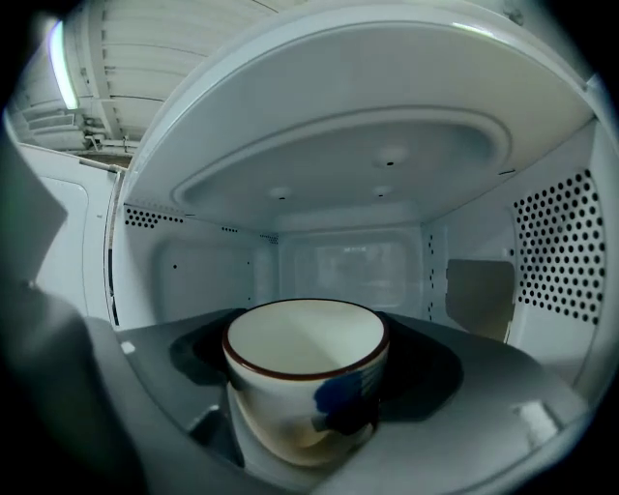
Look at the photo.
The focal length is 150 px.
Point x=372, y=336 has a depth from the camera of 7.1 cm.
